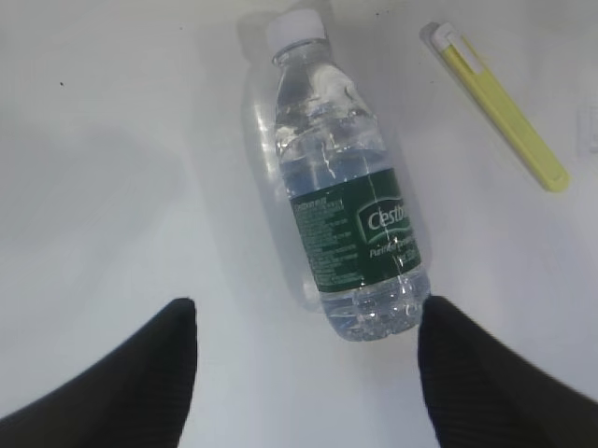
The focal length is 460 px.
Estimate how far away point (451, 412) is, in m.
0.098
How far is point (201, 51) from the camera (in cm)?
27.7
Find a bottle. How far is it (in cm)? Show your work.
Position in the image: (370, 277)
Edges: (287, 190), (388, 158)
Span in pixels = sqrt((388 - 287)**2 + (190 - 158)**2) = 106 px
Actual span ~ 5.6 cm
Depth = focal length * actual span / span in pixels = 460 * 5.6 / 106 = 24.3 cm
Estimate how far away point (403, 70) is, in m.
0.285
